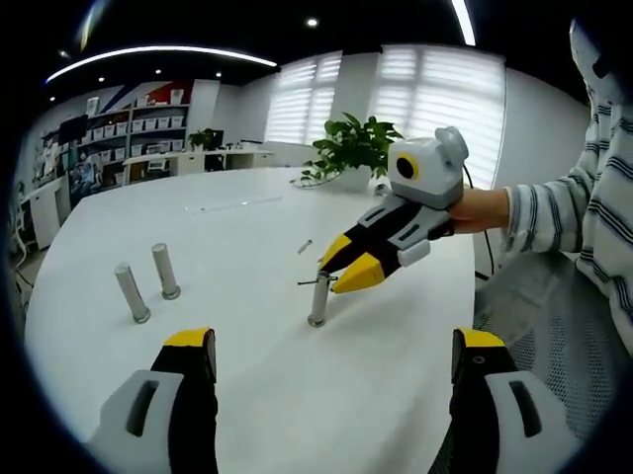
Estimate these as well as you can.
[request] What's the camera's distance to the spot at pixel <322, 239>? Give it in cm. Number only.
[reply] 41.3
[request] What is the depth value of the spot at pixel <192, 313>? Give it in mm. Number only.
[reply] 183
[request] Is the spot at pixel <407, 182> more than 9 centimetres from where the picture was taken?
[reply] yes
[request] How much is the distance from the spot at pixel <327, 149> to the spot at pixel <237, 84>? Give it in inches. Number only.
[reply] 217.3
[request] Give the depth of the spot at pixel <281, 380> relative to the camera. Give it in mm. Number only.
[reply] 145
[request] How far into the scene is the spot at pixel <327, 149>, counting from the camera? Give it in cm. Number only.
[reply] 83.6
